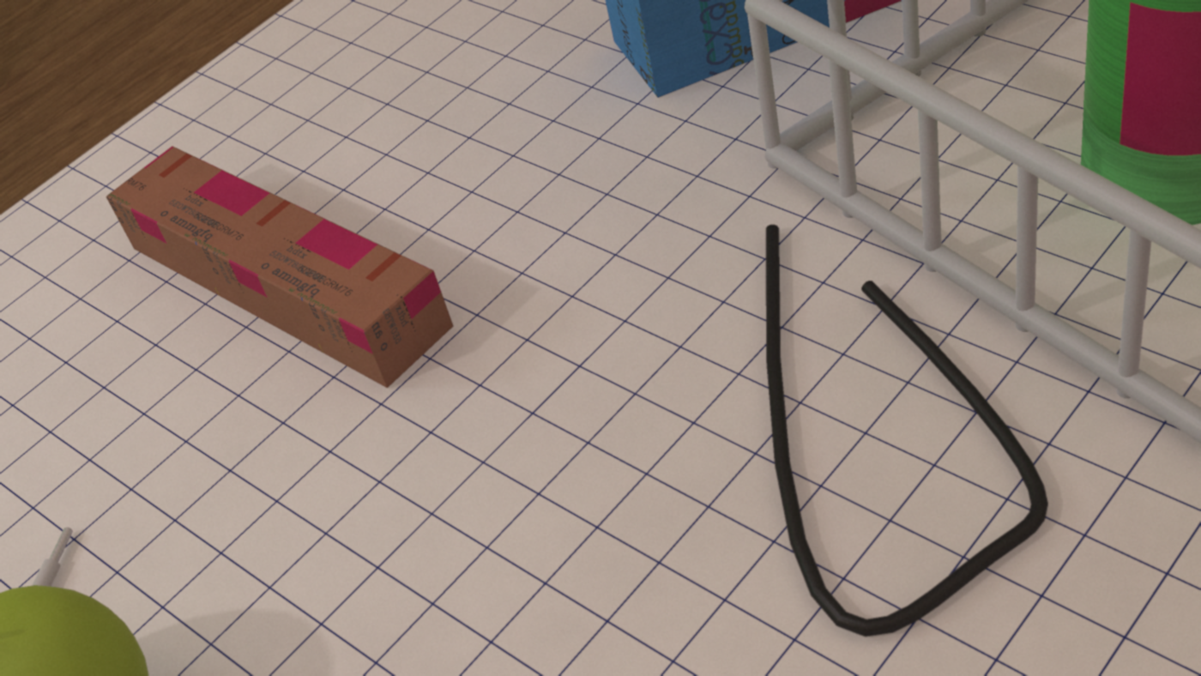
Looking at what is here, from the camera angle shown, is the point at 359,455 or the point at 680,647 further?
the point at 359,455

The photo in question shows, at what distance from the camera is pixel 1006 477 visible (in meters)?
0.591

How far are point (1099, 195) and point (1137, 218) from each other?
17 millimetres

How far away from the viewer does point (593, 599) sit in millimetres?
587

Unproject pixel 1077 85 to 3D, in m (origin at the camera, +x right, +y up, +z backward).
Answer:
(0.232, 0.123, -0.745)

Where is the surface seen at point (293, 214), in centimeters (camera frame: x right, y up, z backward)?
(-14.5, 5.9, -72.6)

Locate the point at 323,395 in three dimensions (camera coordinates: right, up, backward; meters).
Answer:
(-0.125, -0.026, -0.691)

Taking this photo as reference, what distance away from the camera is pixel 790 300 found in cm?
67.9

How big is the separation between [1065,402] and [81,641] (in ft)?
1.256

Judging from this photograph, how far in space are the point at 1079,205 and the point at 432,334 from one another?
0.297 metres

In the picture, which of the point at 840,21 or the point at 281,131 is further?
the point at 281,131

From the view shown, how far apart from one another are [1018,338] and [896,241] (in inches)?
2.91

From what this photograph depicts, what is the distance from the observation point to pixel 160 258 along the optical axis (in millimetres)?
772

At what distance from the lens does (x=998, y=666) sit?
536mm

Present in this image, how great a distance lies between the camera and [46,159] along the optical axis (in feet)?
7.358

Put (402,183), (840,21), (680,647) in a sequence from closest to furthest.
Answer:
(680,647), (840,21), (402,183)

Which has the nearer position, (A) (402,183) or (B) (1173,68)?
(B) (1173,68)

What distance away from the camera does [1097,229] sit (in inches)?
26.58

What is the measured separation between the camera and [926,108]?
60.7 centimetres

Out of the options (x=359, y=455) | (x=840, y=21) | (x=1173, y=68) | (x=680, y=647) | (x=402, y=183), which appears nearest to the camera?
(x=680, y=647)

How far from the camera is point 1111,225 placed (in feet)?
2.216

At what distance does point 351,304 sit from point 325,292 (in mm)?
17

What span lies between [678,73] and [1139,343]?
30.0cm
